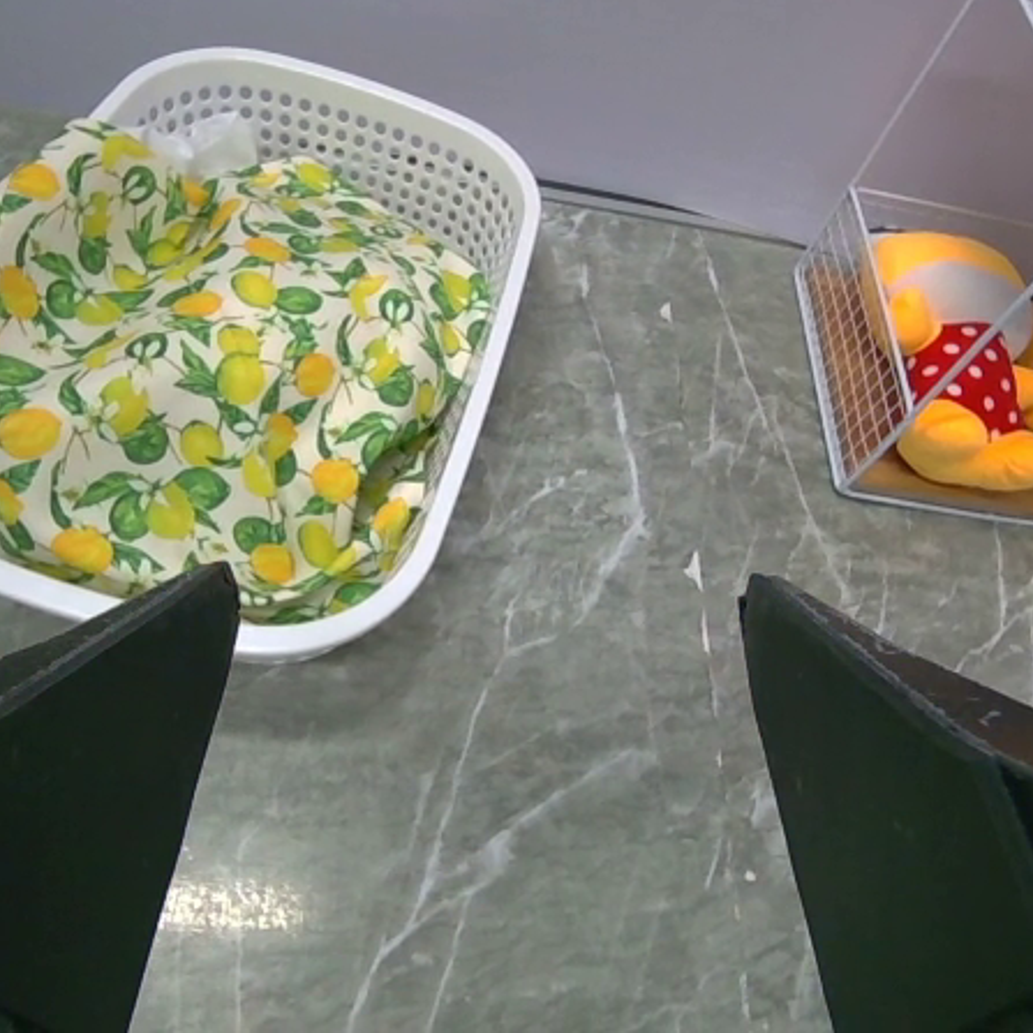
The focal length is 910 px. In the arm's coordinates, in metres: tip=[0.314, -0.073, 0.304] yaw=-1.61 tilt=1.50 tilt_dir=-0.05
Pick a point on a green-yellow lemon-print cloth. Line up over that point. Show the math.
Green-yellow lemon-print cloth: at (174, 373)
Going straight down, the gripper lands at: (343, 907)
Gap right in the picture ~ -0.106 m
Gap up in the picture ~ 0.190 m
Picture right, in the arm's axes = (cos(yaw), sin(yaw)) = (cos(-1.61), sin(-1.61)) = (-0.039, -0.999)
Picture up, in the arm's axes = (-sin(yaw), cos(yaw)) = (0.999, -0.039)
Move = gap right * picture right + gap up * picture up = -0.106 * (-0.039, -0.999) + 0.190 * (0.999, -0.039) = (0.194, 0.098) m
New position = tip + move = (0.314, -0.073) + (0.194, 0.098) = (0.508, 0.025) m
Length of the move = sqrt(0.194**2 + 0.098**2) = 0.217 m
Lined up already (within 0.02 m)? 0.217 >= 0.02, so no
